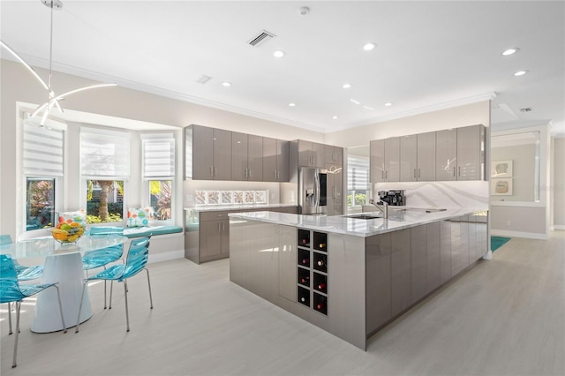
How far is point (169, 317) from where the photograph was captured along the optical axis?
262 centimetres

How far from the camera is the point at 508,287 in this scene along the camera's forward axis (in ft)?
11.1

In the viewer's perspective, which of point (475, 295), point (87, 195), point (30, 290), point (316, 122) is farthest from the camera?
point (316, 122)

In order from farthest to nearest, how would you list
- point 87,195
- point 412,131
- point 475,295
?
point 412,131 → point 87,195 → point 475,295

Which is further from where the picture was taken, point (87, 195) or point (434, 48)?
point (87, 195)

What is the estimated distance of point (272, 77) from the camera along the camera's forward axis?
13.3 ft

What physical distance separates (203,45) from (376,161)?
13.5ft

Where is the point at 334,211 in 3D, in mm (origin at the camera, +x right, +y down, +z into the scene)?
(1243, 563, 6598)

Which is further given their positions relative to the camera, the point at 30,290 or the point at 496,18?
the point at 496,18

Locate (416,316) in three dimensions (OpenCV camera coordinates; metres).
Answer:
(1.28, 1.23, 2.62)

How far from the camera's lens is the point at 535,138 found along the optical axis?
703 cm

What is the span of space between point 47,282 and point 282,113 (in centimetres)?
481

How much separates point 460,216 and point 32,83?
581 centimetres

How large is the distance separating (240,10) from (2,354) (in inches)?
132

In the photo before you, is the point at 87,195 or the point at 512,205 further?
the point at 512,205

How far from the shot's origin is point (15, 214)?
338 cm

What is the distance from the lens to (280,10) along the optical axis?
2.53 meters

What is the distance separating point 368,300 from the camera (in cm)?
212

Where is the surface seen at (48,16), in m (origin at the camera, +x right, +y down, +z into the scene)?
(-2.26, -1.65, 2.64)

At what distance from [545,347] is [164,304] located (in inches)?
133

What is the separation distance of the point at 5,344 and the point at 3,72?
3.10 m

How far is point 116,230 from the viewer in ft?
11.3

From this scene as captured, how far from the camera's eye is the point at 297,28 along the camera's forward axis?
281 cm
